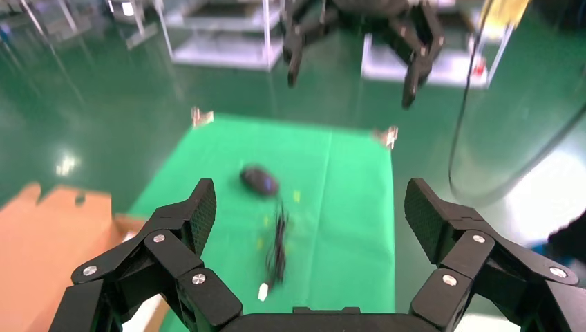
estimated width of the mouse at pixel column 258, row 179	5.6cm
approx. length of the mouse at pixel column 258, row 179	9.6cm
